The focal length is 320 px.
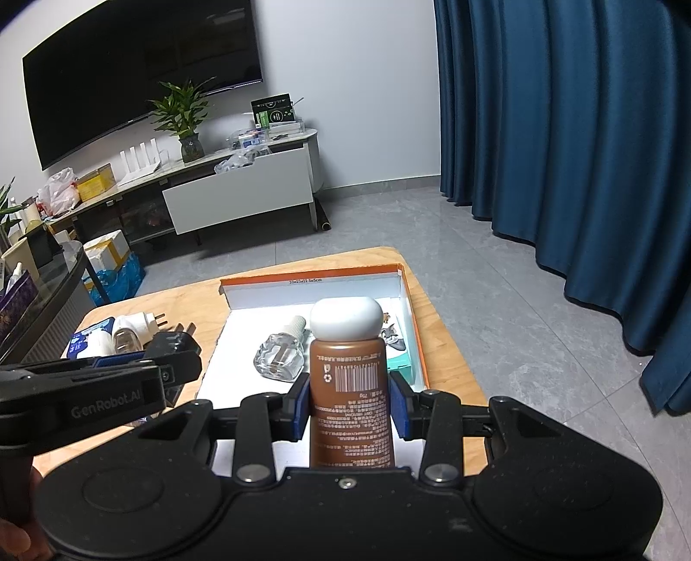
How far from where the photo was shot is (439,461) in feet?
0.20

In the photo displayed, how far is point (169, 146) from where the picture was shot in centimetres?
134.7

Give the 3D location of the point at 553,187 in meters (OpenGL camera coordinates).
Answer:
(0.718, 0.406, -0.906)

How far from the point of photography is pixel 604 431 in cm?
54.3

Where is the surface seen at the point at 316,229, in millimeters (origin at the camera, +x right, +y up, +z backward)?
(-145, 345, -1476)

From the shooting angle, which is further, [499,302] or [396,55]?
[396,55]

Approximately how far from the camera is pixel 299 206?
1737 millimetres

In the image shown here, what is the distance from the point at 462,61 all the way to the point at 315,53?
0.71m

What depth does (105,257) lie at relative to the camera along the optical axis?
1.06 meters

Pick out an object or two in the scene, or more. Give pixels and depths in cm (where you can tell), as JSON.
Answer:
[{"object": "brown bottle", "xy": [351, 389], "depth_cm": 11.9}, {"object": "small glass refill bottle", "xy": [279, 356]}]

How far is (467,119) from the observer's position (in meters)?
1.28

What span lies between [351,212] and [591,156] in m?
1.18

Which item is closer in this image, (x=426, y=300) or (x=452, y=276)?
(x=426, y=300)

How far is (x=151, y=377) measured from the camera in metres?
0.11

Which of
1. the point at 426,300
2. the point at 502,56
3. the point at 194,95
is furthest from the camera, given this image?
the point at 194,95

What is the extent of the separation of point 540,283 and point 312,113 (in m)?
1.34

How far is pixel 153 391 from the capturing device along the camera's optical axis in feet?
0.36

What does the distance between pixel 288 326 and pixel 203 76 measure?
4.979 feet
